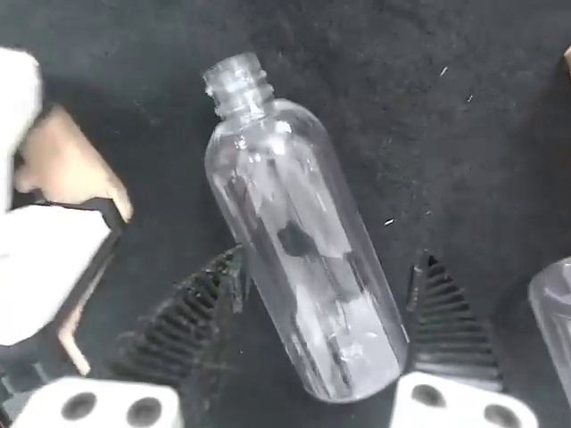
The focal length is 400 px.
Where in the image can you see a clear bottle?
[303,268]

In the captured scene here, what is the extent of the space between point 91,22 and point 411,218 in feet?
0.45

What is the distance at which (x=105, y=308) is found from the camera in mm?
166

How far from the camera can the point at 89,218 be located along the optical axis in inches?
6.03

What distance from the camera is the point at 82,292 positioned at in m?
0.16

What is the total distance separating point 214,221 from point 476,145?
0.333 feet

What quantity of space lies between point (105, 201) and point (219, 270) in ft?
0.21

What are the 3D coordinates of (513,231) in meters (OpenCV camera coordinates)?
(0.088, 0.008, 0.154)

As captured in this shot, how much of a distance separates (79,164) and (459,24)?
0.15 m

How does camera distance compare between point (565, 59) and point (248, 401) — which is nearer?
point (565, 59)

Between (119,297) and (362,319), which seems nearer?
(362,319)

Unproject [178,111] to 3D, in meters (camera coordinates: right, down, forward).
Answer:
(-0.037, -0.036, 0.150)

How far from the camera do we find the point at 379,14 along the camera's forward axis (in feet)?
0.46

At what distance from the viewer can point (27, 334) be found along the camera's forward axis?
0.16 m

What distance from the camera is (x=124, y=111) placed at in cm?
15.0

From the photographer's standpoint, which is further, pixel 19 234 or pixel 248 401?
pixel 248 401

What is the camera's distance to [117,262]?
6.37 inches

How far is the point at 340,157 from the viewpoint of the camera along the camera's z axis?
0.495ft
